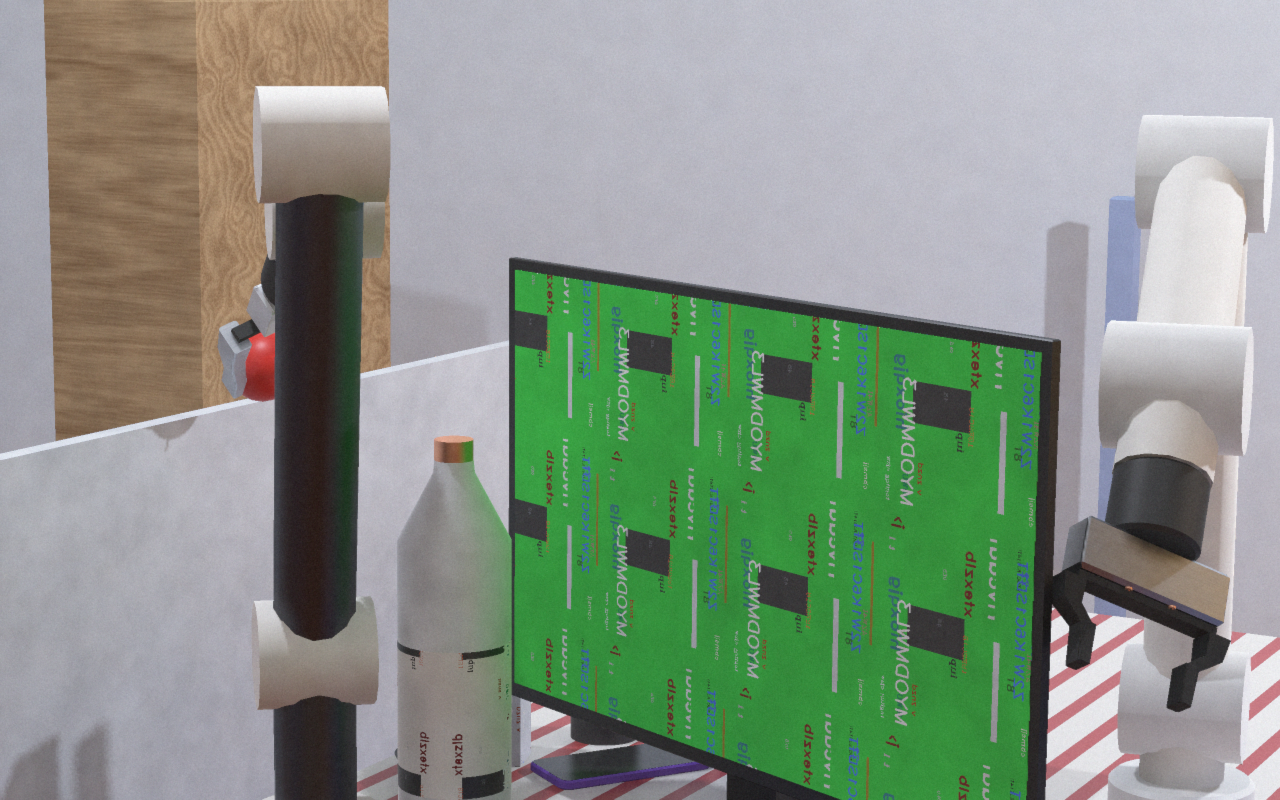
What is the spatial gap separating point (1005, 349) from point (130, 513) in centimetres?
92.6

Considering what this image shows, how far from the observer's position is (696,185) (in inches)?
177.41

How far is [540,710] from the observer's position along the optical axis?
241.9 cm

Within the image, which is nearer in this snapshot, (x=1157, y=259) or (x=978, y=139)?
(x=1157, y=259)

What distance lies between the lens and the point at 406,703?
2.04m

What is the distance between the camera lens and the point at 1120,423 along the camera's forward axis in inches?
70.61

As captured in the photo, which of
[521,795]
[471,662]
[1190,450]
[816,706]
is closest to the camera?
[1190,450]

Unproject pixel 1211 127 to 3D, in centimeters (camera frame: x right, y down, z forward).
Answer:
(42.7, -20.4, 199.3)

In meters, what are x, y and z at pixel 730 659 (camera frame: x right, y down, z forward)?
(0.067, 0.191, 1.963)

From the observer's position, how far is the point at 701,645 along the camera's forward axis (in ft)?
6.52

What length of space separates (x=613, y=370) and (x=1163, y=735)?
1.692 feet

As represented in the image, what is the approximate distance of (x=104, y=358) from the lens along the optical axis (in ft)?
10.95

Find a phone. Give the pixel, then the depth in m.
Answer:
(611, 766), 2.224 m

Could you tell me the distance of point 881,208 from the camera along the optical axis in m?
4.45

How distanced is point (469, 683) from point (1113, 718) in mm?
685

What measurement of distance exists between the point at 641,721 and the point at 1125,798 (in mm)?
388

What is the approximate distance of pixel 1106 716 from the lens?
241.6cm

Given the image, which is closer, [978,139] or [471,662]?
[471,662]
